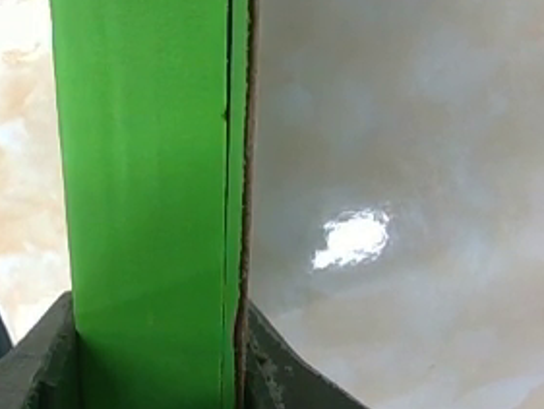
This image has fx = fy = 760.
Prompt: Which of the two, pixel (446,398) or the box at (140,212), is further from the camera?
Response: pixel (446,398)

Prompt: Where along the depth axis is pixel (376,45), counting from the camera? Measure in inches.
Response: 7.7in

Prompt: What's the camera depth reading for pixel (64,282)? Measure in inches.
Response: 8.3in

Prompt: is pixel (53,270) closer than 20in to the camera
Response: yes

Prompt: Please determine whether pixel (384,152) is closer to the camera than pixel (184,194).
Response: no

